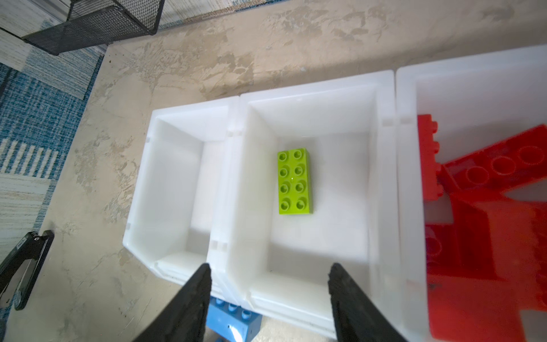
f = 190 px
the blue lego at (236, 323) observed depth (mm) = 182
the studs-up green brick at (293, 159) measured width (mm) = 32
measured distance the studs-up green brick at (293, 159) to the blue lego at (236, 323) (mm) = 157
